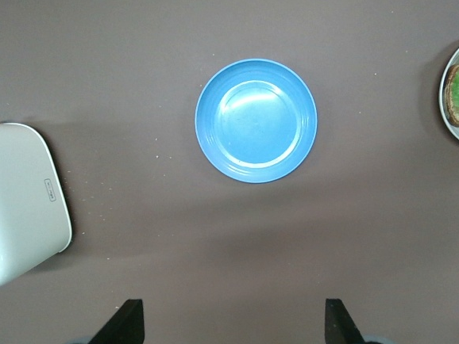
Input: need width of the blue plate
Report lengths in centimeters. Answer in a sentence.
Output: The blue plate has a width of 20 cm.
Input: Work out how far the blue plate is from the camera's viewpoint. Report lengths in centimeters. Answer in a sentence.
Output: The camera sees the blue plate at a depth of 51 cm.
